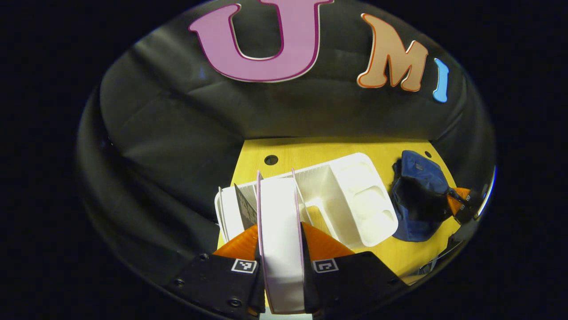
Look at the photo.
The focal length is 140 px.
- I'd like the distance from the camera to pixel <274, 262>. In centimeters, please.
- approx. 8.6 centimeters
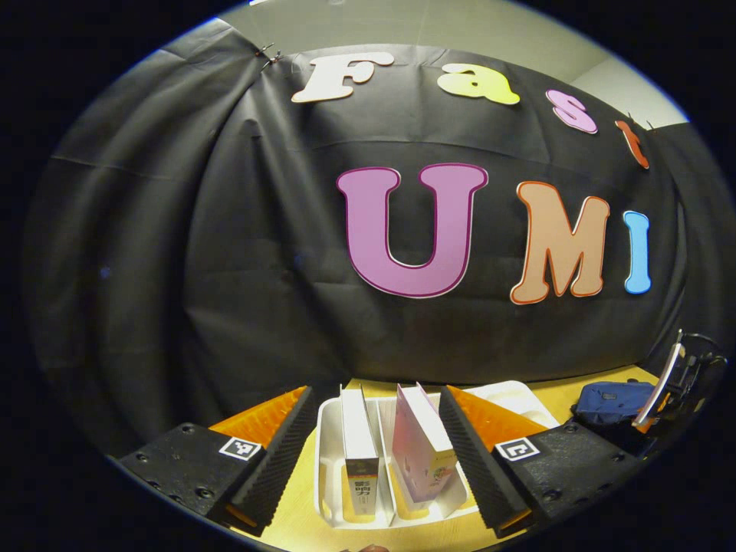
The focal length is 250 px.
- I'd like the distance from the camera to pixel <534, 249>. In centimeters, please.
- approx. 43.7 centimeters
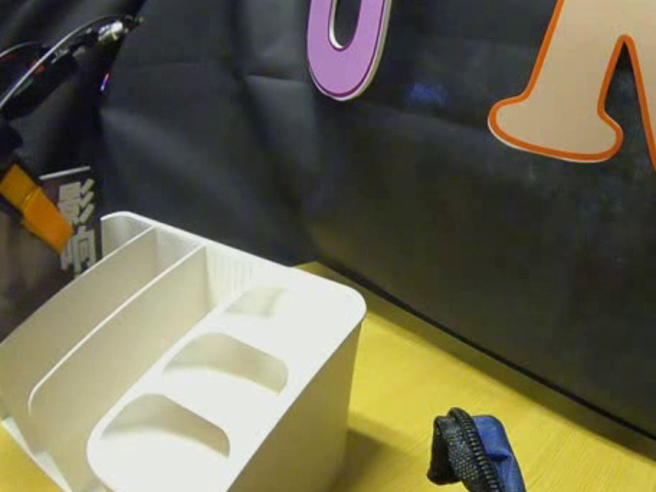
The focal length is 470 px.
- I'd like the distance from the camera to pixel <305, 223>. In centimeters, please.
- approx. 72.4 centimeters
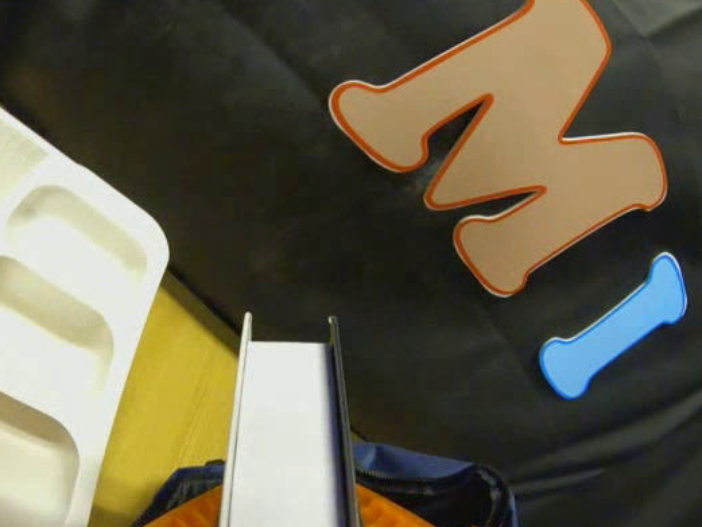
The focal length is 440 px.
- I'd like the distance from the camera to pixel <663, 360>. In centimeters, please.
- approx. 58.5 centimeters
